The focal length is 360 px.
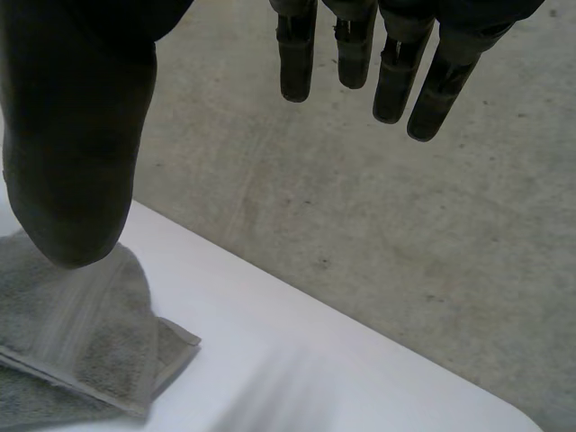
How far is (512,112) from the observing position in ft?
1.852

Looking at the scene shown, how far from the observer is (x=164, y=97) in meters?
0.763

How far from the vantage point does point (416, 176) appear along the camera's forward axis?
2.038ft

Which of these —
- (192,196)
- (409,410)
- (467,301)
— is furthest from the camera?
(192,196)

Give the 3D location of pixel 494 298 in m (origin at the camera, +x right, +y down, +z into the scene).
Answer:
(0.360, 0.146, 0.603)

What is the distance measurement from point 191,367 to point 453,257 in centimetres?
46.3

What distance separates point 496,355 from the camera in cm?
61.2

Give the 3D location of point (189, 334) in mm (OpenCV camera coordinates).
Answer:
(-124, 158, 460)

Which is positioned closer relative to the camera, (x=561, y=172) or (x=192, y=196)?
(x=561, y=172)

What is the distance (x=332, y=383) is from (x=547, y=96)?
0.544 m

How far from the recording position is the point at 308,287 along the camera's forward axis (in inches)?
27.82

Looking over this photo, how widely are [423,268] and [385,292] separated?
0.081 meters

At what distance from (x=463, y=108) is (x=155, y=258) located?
578 millimetres

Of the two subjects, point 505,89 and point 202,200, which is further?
point 202,200

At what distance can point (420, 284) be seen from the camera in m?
0.639

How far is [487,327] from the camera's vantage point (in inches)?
24.08

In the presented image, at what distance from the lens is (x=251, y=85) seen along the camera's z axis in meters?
0.697

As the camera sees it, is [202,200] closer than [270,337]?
No

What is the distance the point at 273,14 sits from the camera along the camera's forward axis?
2.197ft

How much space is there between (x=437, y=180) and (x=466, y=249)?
0.425 feet

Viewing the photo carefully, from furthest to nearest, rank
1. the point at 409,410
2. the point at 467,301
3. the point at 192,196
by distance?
1. the point at 192,196
2. the point at 467,301
3. the point at 409,410

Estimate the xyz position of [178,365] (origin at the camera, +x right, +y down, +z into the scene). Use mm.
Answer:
(-124, 178, 411)

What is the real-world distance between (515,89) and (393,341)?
477 mm
